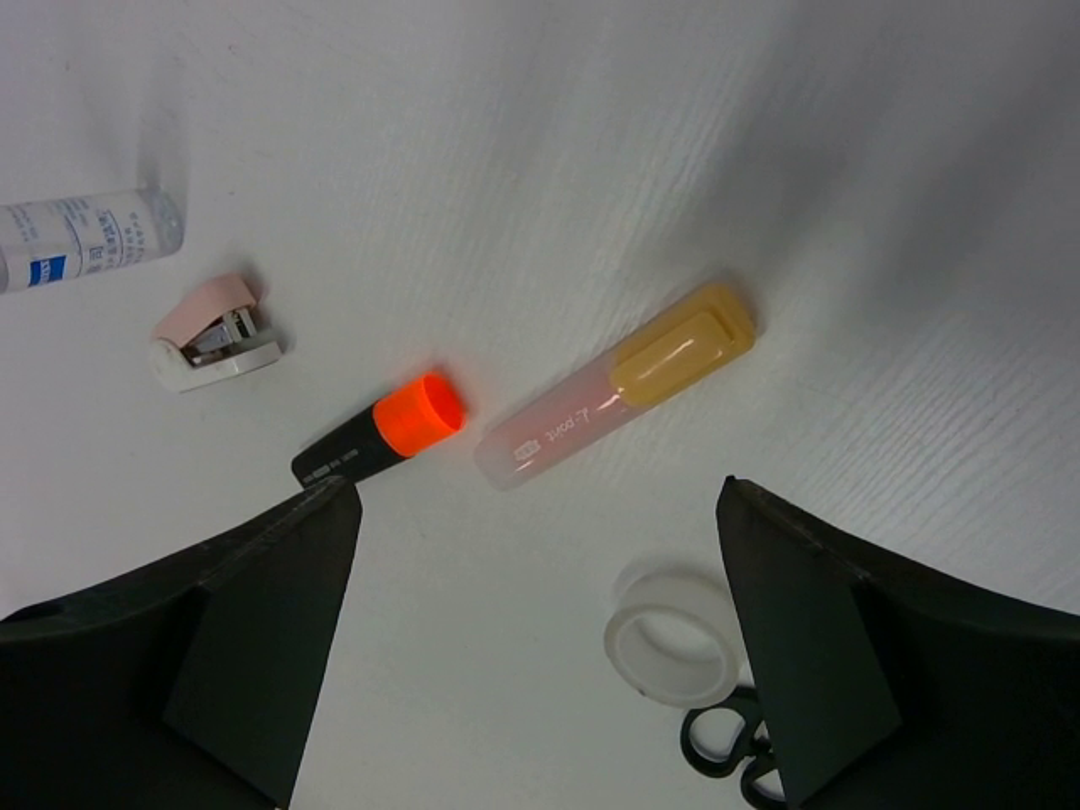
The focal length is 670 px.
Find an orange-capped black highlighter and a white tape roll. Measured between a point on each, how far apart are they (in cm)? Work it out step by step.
Orange-capped black highlighter: at (375, 432), depth ≈ 27.4 cm
White tape roll: at (674, 633), depth ≈ 26.3 cm
Difference in the image plane ≈ 14.5 cm
Depth difference = 27.4 - 26.3 = 1.1 cm
Total distance = sqrt(difference in the image plane^2 + depth difference^2) = sqrt(14.5^2 + 1.1^2) = 14.5 cm
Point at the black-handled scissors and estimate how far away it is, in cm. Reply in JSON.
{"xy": [734, 751], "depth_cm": 26.8}
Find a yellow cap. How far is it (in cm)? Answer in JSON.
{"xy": [679, 350], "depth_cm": 20.3}
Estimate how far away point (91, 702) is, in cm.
6.3
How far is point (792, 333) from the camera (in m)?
0.201
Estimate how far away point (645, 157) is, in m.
0.201
